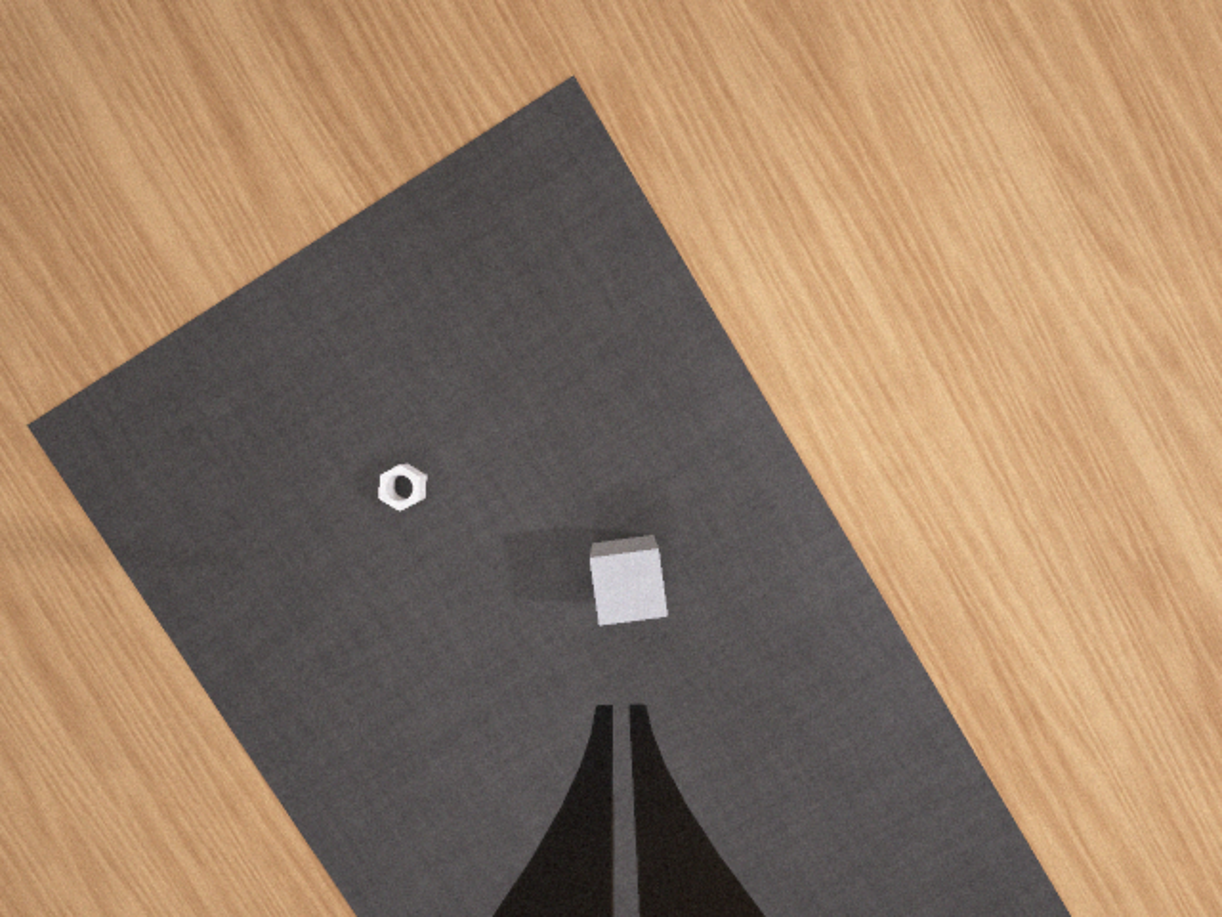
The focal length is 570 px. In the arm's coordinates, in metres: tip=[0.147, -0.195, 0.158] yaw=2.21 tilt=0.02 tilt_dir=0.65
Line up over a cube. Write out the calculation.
Cube: at (627, 579)
Spot straight below the gripper: (618, 610)
Gap right in the picture ≈ 0.003 m
Gap up in the picture ≈ 0.011 m
Picture right, in the arm's axes = (cos(yaw), sin(yaw)) = (cos(2.21), sin(2.21)) = (-0.597, 0.803)
Picture up, in the arm's axes = (-sin(yaw), cos(yaw)) = (-0.803, -0.597)
Move = gap right * picture right + gap up * picture up = 0.003 * (-0.597, 0.803) + 0.011 * (-0.803, -0.597) = (-0.011, -0.004) m
New position = tip + move = (0.147, -0.195) + (-0.011, -0.004) = (0.136, -0.199) m
Length of the move = sqrt((-0.011)^2 + (-0.004)^2) = 0.012 m
Already lined up (within 0.02 m)? 0.012 < 0.02, so yes
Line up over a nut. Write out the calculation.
Nut: at (390, 491)
Spot straight below the gripper: (618, 610)
Gap right in the picture ≈ -0.092 m
Gap up in the picture ≈ 0.044 m
Picture right, in the arm's axes = (cos(yaw), sin(yaw)) = (cos(2.21), sin(2.21)) = (-0.597, 0.803)
Picture up, in the arm's axes = (-sin(yaw), cos(yaw)) = (-0.803, -0.597)
Move = gap right * picture right + gap up * picture up = -0.092 * (-0.597, 0.803) + 0.044 * (-0.803, -0.597) = (0.020, -0.100) m
New position = tip + move = (0.147, -0.195) + (0.020, -0.100) = (0.167, -0.295) m
Length of the move = sqrt(0.020^2 + (-0.100)^2) = 0.102 m
Already lined up (within 0.02 m)? 0.102 >= 0.02, so no
